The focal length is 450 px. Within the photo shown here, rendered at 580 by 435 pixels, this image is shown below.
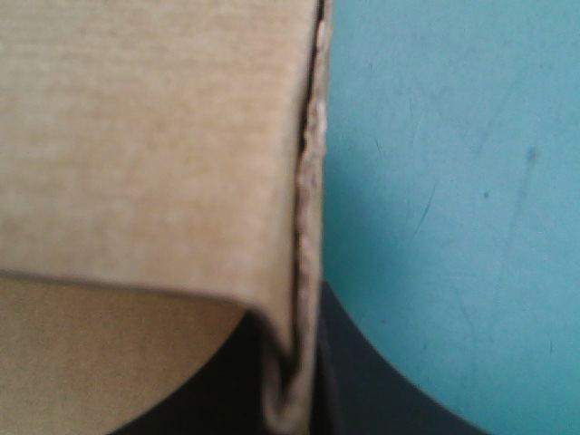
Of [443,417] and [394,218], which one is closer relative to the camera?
[443,417]

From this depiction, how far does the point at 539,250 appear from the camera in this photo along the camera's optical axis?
0.927ft

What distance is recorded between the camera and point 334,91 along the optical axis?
1.015 ft

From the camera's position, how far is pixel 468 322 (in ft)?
0.946

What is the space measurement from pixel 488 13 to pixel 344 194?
0.492 feet

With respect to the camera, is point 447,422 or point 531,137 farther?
point 531,137

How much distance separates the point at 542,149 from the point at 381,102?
0.104 m

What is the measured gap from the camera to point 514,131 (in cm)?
28.8

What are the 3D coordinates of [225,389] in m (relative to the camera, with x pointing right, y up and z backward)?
(-0.010, -0.031, -0.072)

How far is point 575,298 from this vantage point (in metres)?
0.278

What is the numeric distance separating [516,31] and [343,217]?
0.163m

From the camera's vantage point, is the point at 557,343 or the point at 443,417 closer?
the point at 443,417

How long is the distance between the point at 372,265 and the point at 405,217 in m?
0.040

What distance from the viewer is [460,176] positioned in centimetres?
29.2

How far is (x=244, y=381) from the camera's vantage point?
7.4cm

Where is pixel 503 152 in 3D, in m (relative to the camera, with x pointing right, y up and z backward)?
(0.137, 0.028, -0.288)

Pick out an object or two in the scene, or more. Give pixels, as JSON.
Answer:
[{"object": "box", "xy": [155, 135]}]

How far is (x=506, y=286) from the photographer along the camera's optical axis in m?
0.285
